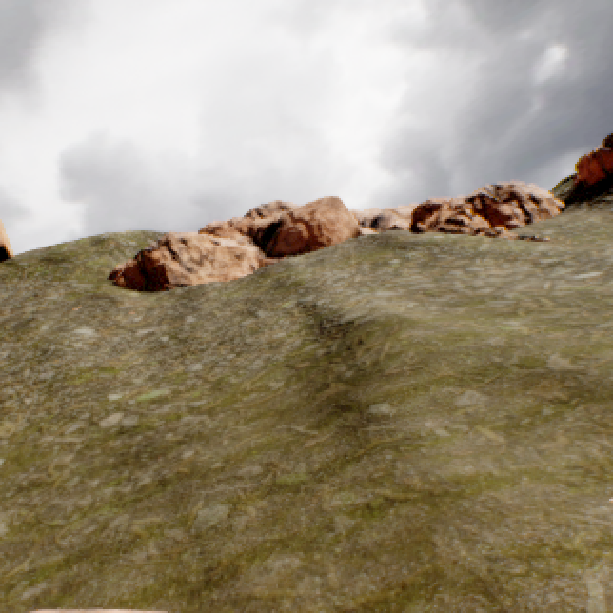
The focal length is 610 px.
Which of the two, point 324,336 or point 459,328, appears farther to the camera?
point 324,336

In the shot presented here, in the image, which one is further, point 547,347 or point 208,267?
point 208,267

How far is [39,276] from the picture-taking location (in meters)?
67.5

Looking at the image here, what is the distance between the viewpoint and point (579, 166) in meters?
63.1

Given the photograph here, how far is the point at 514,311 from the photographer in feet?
92.3

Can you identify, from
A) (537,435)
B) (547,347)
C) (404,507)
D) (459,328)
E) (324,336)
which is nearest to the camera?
(404,507)

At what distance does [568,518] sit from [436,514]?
2538 mm

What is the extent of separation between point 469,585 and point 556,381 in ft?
32.5

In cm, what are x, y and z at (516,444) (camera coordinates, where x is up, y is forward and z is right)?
(-369, 1636, 539)

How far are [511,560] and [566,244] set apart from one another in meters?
35.1

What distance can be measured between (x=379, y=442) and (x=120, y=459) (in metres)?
11.6

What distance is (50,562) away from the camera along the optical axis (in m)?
17.3

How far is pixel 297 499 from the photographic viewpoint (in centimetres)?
1630

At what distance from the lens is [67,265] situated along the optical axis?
70.2 metres

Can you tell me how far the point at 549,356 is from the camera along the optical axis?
2127 centimetres

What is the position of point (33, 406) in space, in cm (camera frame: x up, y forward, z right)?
(-566, 3227, -1541)

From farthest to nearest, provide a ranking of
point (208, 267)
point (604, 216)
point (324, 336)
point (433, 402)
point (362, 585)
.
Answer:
1. point (208, 267)
2. point (604, 216)
3. point (324, 336)
4. point (433, 402)
5. point (362, 585)

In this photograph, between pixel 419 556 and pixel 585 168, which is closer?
pixel 419 556

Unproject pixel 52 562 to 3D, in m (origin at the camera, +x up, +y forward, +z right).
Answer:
(-7.92, 17.26, -7.85)

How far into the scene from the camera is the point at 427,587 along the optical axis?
11356mm

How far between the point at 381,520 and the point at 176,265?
4782 cm

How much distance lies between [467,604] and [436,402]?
31.1 feet

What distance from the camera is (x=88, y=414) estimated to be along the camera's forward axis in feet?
97.7
